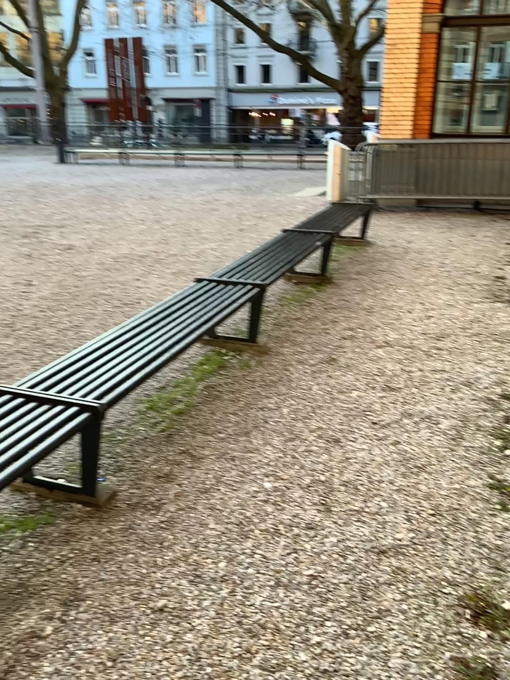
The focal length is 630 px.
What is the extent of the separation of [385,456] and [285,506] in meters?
0.65

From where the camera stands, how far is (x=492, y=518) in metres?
2.61

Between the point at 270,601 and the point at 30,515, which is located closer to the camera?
the point at 270,601

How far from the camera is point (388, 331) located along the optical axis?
15.7 feet

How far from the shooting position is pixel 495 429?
10.9 feet

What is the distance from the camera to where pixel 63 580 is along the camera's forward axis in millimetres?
2275

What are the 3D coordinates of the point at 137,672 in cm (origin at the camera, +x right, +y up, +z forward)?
(-35, -100, 189)

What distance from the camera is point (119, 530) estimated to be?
8.38 ft

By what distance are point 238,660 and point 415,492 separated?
120cm

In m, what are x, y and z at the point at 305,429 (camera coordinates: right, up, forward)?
(0.27, -0.48, 3.33)

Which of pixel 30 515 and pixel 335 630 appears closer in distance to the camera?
pixel 335 630

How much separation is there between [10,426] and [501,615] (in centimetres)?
190

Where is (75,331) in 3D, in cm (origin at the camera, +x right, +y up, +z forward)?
(-134, 6, 468)

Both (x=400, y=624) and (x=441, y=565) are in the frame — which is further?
(x=441, y=565)

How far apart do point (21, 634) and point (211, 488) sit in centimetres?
100

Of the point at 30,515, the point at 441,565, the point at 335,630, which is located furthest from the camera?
the point at 30,515

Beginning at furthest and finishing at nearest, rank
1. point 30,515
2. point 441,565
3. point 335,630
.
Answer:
point 30,515 > point 441,565 > point 335,630

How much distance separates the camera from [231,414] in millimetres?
3503

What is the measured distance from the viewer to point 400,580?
7.43 ft

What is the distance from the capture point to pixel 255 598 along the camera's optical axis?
7.13 feet

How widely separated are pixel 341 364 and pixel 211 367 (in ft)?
2.84

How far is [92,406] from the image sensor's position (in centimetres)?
267

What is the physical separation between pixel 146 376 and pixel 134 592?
6.37ft
